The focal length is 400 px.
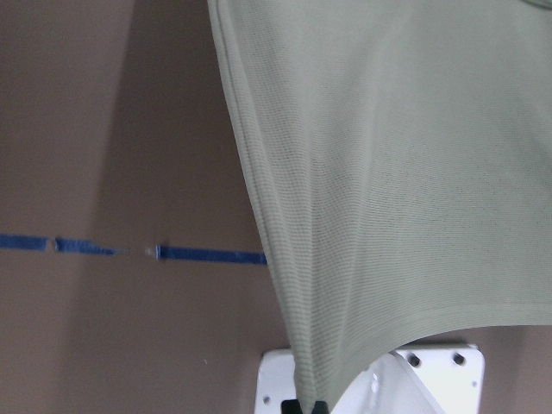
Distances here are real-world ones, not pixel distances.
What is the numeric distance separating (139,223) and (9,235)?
94mm

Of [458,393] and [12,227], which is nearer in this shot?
[12,227]

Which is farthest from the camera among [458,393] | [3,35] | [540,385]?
[540,385]

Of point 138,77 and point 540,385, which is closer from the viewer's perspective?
point 138,77

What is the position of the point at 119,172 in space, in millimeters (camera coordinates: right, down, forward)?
(-129, -30, 331)

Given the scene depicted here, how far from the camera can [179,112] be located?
1.136 ft

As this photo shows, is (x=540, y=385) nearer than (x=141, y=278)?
No

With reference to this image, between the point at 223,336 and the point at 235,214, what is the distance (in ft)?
0.37

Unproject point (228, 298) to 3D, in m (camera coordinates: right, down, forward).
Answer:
(-0.043, 0.081, 0.365)

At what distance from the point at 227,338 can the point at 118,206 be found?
152 millimetres

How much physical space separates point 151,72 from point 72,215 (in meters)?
0.13

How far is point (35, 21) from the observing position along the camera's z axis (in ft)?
0.99

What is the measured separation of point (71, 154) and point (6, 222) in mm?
70

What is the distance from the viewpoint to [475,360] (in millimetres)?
409

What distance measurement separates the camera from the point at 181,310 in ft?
1.16

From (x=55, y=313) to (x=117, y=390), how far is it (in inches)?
3.34

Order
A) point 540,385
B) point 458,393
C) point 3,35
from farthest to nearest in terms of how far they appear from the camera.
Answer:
1. point 540,385
2. point 458,393
3. point 3,35

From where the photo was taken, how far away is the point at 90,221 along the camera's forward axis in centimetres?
32.4

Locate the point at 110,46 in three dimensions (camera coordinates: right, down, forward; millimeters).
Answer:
(-134, -132, 323)

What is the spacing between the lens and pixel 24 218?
0.31 metres

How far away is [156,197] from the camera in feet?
1.12

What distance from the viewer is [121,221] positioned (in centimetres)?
33.3

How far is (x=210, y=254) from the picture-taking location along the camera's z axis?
14.10 inches
